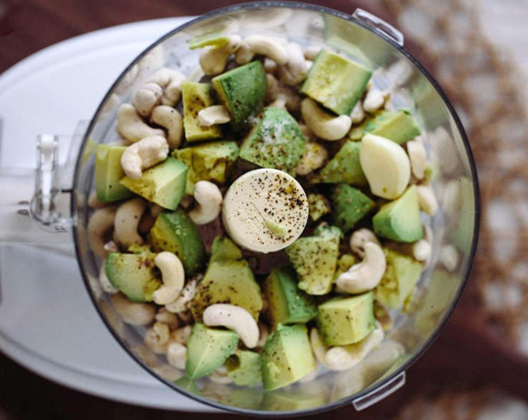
the green avocado cube at pixel 315,259 z-depth (mm):
474
the raw cashew nut at pixel 344,351 z-depth (mm):
487
the avocado chunk at pixel 228,288 z-depth (mm):
475
the peeled garlic clove z-depth (mm):
471
the raw cashew nut at pixel 344,351 size along longest axis (mm):
31
the peeled garlic clove width, estimated (mm):
21
